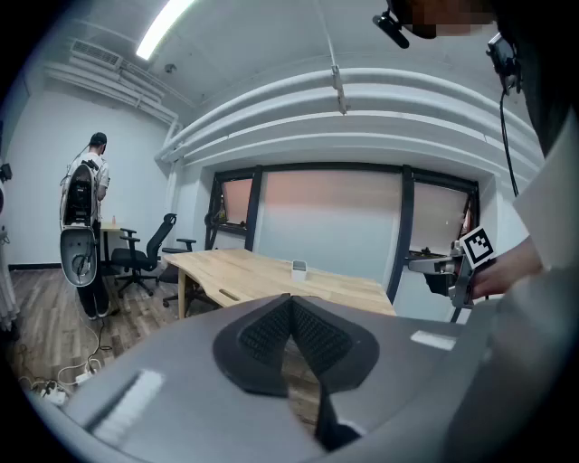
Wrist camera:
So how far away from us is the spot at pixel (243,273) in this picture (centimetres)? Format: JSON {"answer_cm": 79.6}
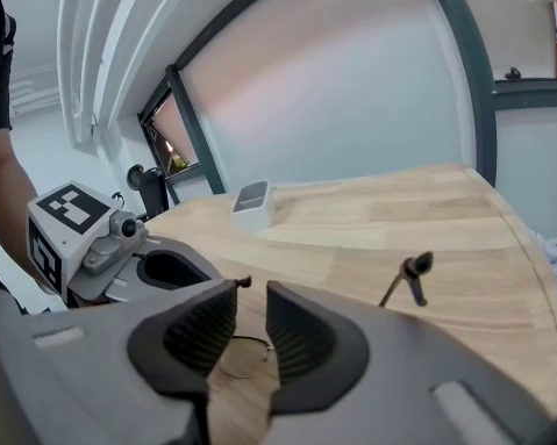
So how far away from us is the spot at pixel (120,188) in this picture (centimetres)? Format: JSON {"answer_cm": 178.9}
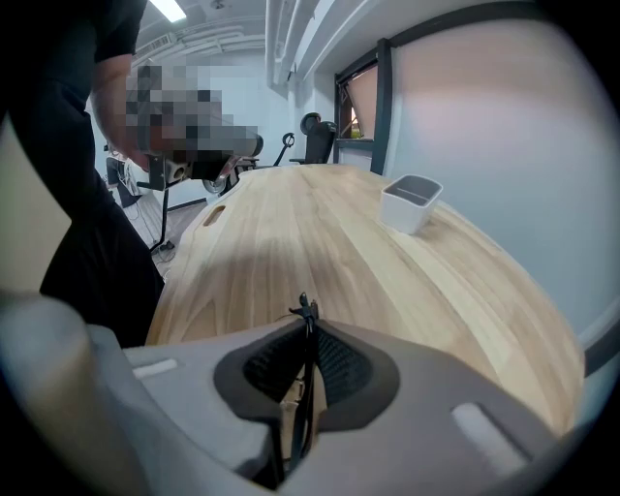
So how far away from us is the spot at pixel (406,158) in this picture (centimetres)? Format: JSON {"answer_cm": 86.3}
